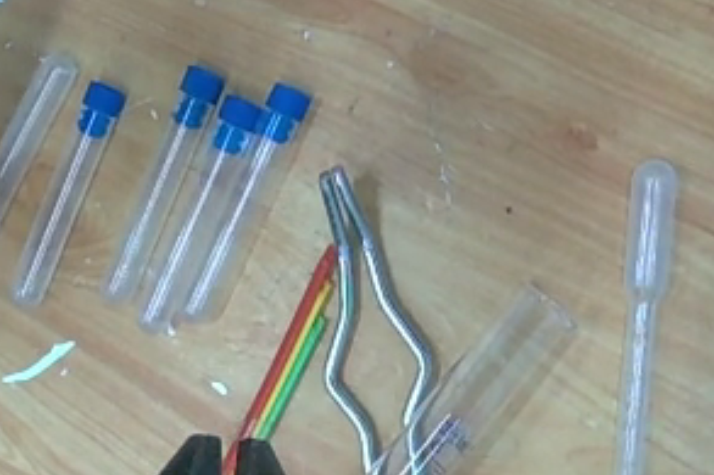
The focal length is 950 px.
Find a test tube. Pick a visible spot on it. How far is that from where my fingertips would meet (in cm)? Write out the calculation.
Where the fingertips would meet: at (226, 462), depth: about 14.9 cm
Test tube: at (106, 101), depth: about 32.2 cm
Forward = object depth - fingertip depth = 32.2 - 14.9 = 17.3 cm
Right of the fingertips: about -4.9 cm
Down from the fingertips: about -10.0 cm
Distance = sqrt(forward^2 + right^2 + down^2) = sqrt(17.3^2 + (-4.9)^2 + (-10.0)^2) = 20.6 cm
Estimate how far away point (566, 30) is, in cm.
28.0
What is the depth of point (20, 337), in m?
0.351
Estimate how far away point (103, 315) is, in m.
0.338
